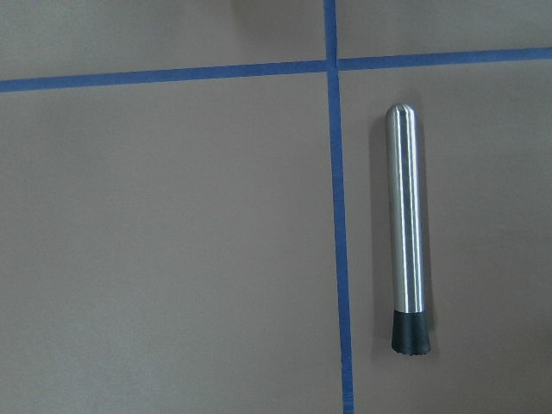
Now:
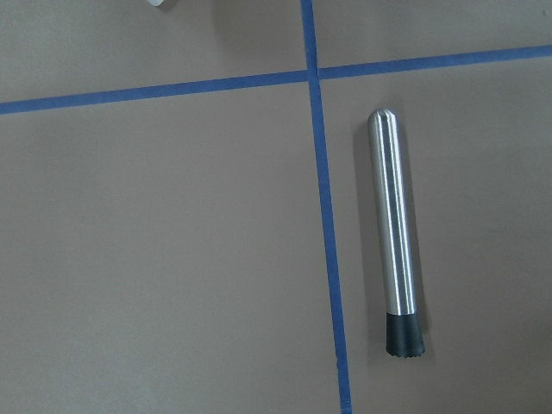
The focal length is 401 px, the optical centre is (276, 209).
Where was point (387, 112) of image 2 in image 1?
[406, 107]
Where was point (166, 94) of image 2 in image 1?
[181, 78]
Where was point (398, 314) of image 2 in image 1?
[406, 312]
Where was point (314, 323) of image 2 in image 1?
[320, 316]
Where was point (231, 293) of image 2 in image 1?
[239, 283]
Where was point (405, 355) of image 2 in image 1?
[411, 353]
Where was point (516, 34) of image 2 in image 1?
[541, 33]
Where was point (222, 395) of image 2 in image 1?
[226, 384]
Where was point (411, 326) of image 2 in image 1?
[418, 325]
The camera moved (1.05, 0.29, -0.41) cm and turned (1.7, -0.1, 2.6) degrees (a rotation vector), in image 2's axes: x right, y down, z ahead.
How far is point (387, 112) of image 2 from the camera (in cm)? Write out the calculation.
Match in image 1: (406, 107)
Lens distortion: small
Corrected for the turn = (406, 107) rotated by (-1.7, 0.1, -2.6) degrees = (401, 114)
Shift in x = 401 - 387 = 14 px
Pixels from centre = 401 - 276 = 125 px
Depth = (focal length · move right - pixels from centre · move ahead) / shift = (401 · 1.05 - 125 · (-0.41)) / 14 = (421.05 - (-51.25)) / 14 = 472.3 / 14 = 33.7 cm
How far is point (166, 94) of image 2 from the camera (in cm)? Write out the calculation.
Match in image 1: (181, 78)
Lens distortion: small
Corrected for the turn = (181, 78) rotated by (-1.7, 0.1, -2.6) degrees = (177, 95)
Shift in x = 177 - 166 = 11 px
Pixels from centre = 177 - 276 = -99 px
Depth = (focal length · move right - pixels from centre · move ahead) / shift = (401 · 1.05 - (-99) · (-0.41)) / 11 = (421.05 - 40.59) / 11 = 380.46 / 11 = 34.6 cm
